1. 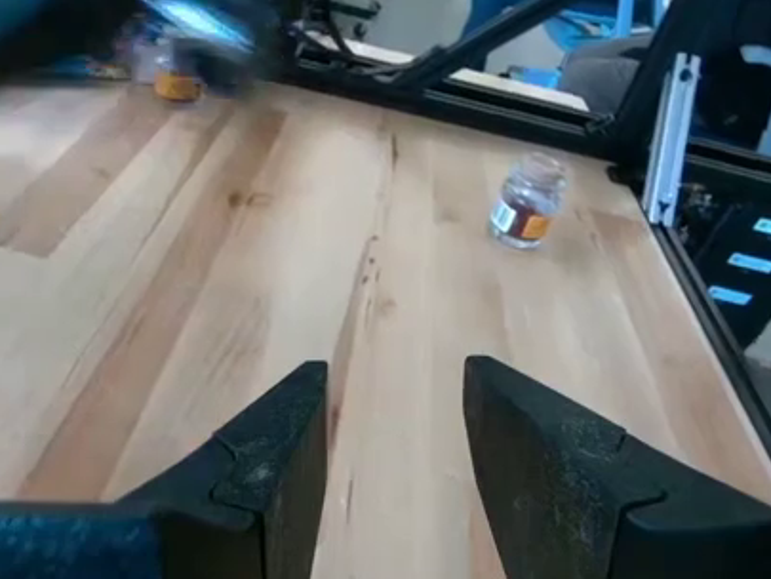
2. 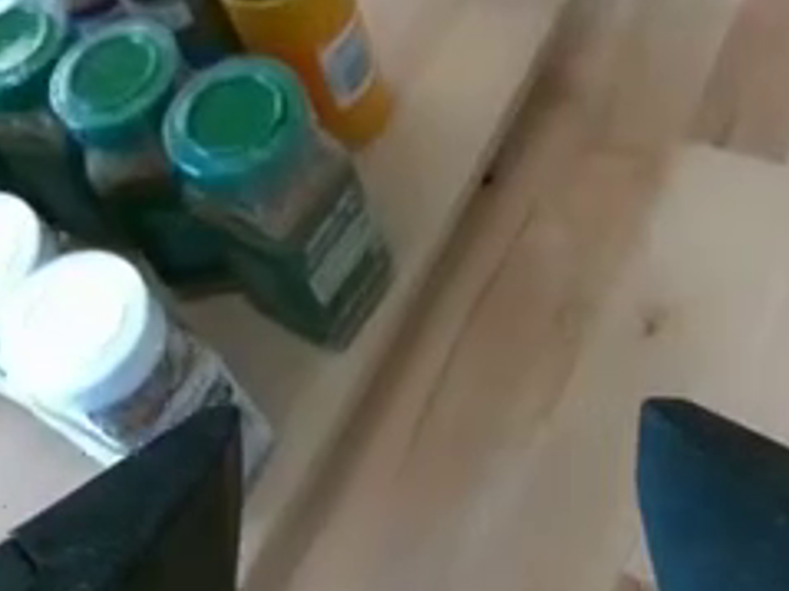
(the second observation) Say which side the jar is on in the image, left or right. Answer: left
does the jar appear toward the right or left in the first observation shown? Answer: right
